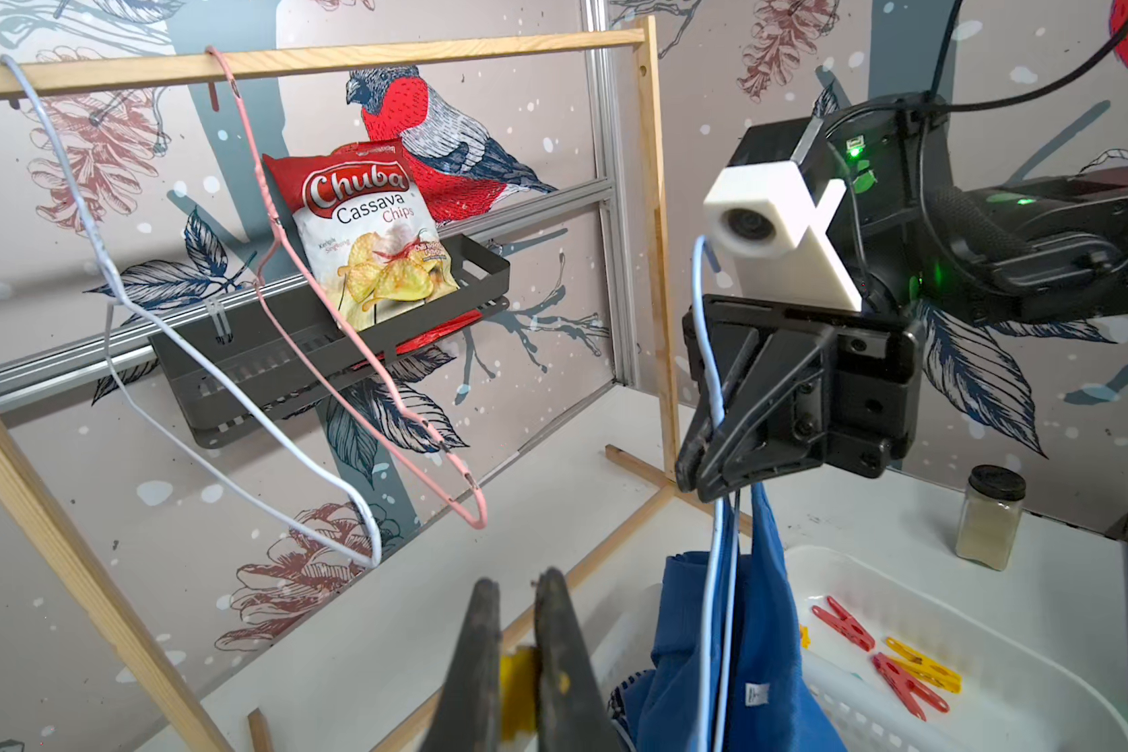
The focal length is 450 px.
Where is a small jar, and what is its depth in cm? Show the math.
Position in the image: (996, 487)
Endpoints: (981, 562), (1000, 467)
Apparent size = √((1000 − 981)² + (562 − 467)²) = 97 px
Physical size ≈ 10.9 cm
Distance = focal length × physical size ÷ apparent size = 450 × 10.9 ÷ 97 = 50.6 cm
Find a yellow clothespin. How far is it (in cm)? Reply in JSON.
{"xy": [915, 663], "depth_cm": 44.8}
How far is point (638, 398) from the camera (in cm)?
97.2
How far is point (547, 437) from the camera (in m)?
0.911
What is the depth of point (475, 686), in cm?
6.6
